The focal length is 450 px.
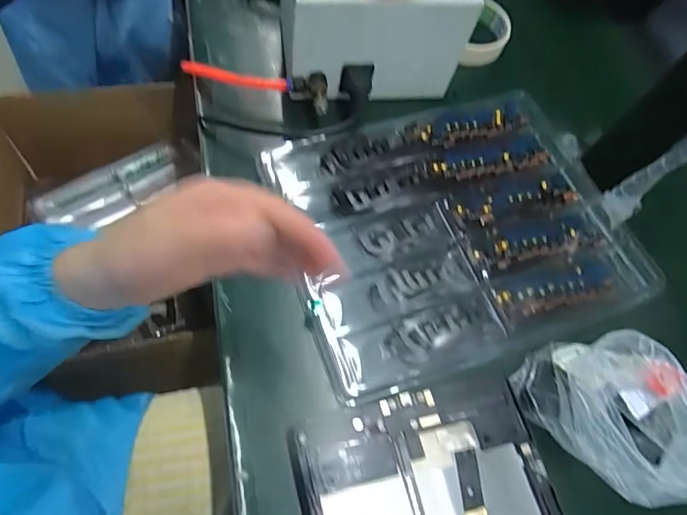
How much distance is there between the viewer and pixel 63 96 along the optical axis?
2.054 feet

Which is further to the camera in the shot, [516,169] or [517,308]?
[516,169]

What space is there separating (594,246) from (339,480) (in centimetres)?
29.2

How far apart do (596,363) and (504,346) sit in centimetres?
5.8

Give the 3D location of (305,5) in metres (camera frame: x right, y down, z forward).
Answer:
(-0.030, -0.200, 0.357)

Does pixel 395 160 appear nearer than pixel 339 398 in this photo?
No

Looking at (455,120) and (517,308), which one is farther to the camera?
(455,120)

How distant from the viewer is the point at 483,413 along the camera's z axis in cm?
30.9

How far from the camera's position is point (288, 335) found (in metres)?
0.407

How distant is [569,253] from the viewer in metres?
0.396

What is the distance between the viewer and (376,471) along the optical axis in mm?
285

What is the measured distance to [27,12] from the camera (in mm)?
653

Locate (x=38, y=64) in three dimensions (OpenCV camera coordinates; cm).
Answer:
(-51.2, -32.5, 72.2)

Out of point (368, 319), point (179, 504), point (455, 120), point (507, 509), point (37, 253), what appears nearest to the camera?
point (37, 253)

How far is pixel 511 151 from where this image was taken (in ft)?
1.397

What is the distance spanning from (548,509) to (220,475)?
256 millimetres

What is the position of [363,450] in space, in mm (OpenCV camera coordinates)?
(13, 122, 288)

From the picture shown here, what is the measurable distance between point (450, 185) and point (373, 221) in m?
0.079

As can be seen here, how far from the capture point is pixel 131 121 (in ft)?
2.241

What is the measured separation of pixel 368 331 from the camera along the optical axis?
0.338 meters

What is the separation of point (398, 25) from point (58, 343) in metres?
0.348

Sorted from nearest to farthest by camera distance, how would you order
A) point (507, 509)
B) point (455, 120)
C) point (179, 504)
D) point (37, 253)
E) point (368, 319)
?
point (37, 253) < point (507, 509) < point (368, 319) < point (179, 504) < point (455, 120)

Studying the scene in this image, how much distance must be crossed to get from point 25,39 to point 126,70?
0.157 m
